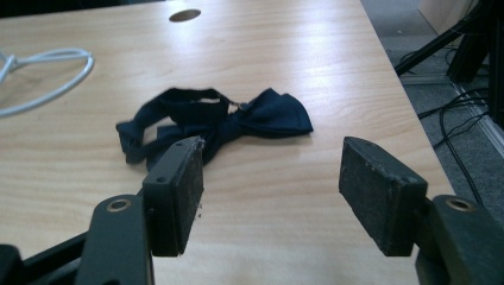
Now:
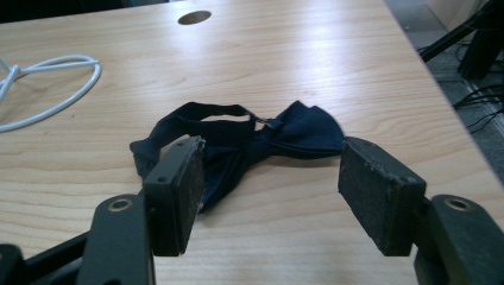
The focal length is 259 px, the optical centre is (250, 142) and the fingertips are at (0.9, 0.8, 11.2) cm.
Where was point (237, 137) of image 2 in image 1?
[210, 117]
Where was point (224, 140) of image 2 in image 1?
[199, 119]
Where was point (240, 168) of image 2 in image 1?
[214, 145]
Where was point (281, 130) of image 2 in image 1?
[251, 112]
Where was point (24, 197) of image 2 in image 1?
[18, 174]
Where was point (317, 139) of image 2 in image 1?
[285, 121]
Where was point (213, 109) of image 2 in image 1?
[191, 94]
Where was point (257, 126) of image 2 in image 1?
[230, 108]
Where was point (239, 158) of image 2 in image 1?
[212, 136]
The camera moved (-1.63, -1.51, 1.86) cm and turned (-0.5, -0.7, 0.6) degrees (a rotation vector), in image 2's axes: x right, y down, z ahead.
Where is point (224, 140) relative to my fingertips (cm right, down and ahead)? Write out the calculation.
Same point in image 1: (199, 119)
Lens distortion: small
Corrected for the turn = (199, 119) rotated by (0.5, 0.7, -0.6) degrees = (202, 117)
Parallax in y = 117 - 140 = -23 px
Pixels from centre = 117 - 142 = -25 px
Depth = (focal length · move down - pixels from centre · move ahead) / parallax = (259 · (-1.51) - (-25) · 1.86) / (-23) = (-391.09 - (-46.5)) / (-23) = -344.59 / (-23) = 15.0 cm
Right of the camera = (x - centre x) · depth / focal length = (224 - 250) · 15.0 / 259 = -1.5 cm
Down from the camera = (y - centre y) · depth / focal length = (140 - 142) · 15.0 / 259 = -0.1 cm
Offset = (right, down, depth) - fingertips = (-1.5, -0.1, 15.0) - (0.9, 0.8, 11.2) = (-2.4, -0.9, 3.8) cm
Between the fingers? no
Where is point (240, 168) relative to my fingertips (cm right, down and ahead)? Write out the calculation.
Same point in image 1: (214, 145)
Lens distortion: small
Corrected for the turn = (214, 145) rotated by (0.5, 0.7, -0.6) degrees = (217, 143)
Parallax in y = 143 - 168 = -25 px
Pixels from centre = 143 - 142 = 1 px
Depth = (focal length · move down - pixels from centre · move ahead) / parallax = (259 · (-1.51) - 1 · 1.86) / (-25) = (-391.09 - 1.86) / (-25) = -392.95 / (-25) = 15.7 cm
Right of the camera = (x - centre x) · depth / focal length = (240 - 250) · 15.7 / 259 = -0.6 cm
Down from the camera = (y - centre y) · depth / focal length = (168 - 142) · 15.7 / 259 = 1.6 cm
Offset = (right, down, depth) - fingertips = (-0.6, 1.6, 15.7) - (0.9, 0.8, 11.2) = (-1.5, 0.8, 4.5) cm
Between the fingers? no
